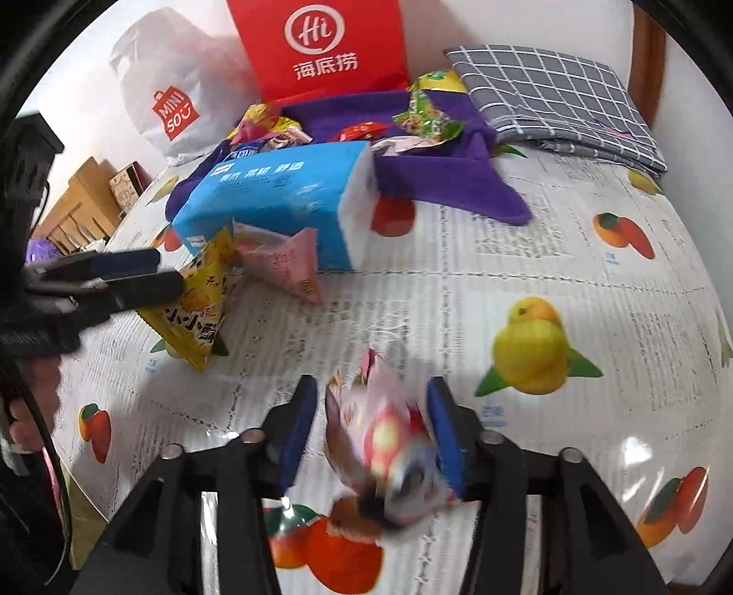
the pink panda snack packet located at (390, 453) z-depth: 8.5 cm
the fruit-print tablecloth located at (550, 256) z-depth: 17.7 cm
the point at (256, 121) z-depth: 28.5 cm
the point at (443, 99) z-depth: 28.7 cm
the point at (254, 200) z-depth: 16.4 cm
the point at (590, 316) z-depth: 14.9 cm
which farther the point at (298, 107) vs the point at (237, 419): the point at (298, 107)
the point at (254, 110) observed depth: 28.1 cm
